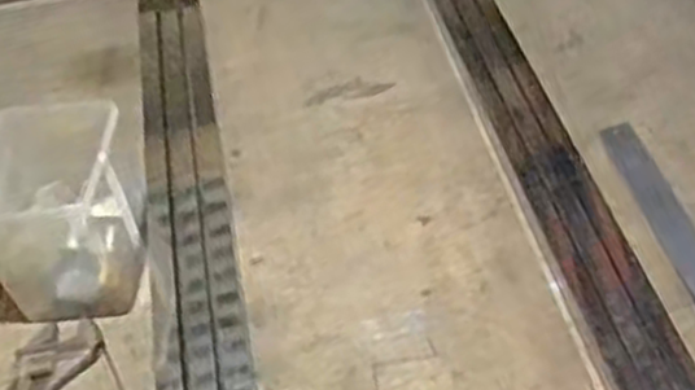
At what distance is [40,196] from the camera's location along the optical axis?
102.2cm

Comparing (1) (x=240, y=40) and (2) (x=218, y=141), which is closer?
(2) (x=218, y=141)

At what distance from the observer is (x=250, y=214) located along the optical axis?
1073 mm

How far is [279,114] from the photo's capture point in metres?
1.196

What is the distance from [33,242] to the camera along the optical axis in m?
0.961

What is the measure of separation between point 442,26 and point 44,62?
524 millimetres

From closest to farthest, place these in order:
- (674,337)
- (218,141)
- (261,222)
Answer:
(674,337) < (261,222) < (218,141)

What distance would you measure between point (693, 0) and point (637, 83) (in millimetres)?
187

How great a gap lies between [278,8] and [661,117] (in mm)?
554

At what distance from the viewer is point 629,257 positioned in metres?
0.905

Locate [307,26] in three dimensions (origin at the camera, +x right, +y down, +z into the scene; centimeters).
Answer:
(-5.0, -22.5, 131.8)

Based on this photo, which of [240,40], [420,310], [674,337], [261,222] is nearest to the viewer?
[674,337]

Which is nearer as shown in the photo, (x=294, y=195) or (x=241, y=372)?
(x=241, y=372)

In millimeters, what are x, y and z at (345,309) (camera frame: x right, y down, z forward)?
(-2, 113, 951)

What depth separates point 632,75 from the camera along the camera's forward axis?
1134 mm

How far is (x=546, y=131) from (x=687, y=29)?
26.8cm

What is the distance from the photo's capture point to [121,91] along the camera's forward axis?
1.256 meters

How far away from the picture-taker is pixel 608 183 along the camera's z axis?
1011 mm

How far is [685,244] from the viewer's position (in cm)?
94.6

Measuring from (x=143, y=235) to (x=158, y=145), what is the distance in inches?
6.32

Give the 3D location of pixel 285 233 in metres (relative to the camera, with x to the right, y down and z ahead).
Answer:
(-0.065, 0.042, 1.040)

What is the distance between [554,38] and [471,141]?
0.233m
